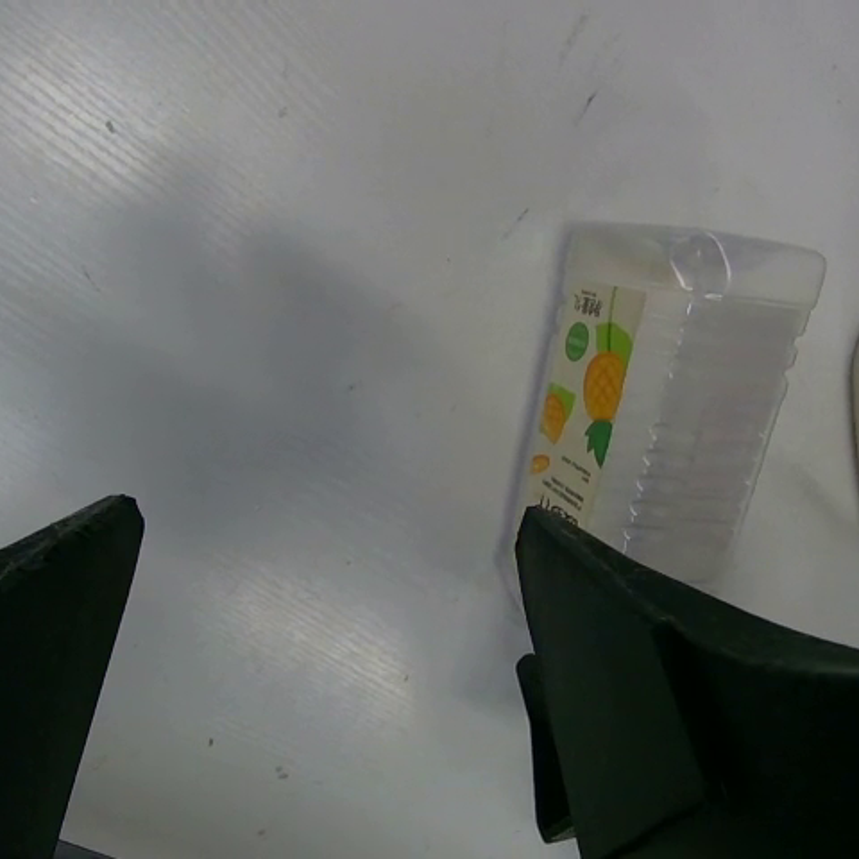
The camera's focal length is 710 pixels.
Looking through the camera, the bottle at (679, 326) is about 34.1 centimetres away.
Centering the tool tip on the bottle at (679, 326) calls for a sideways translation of 16.3 centimetres to the right.
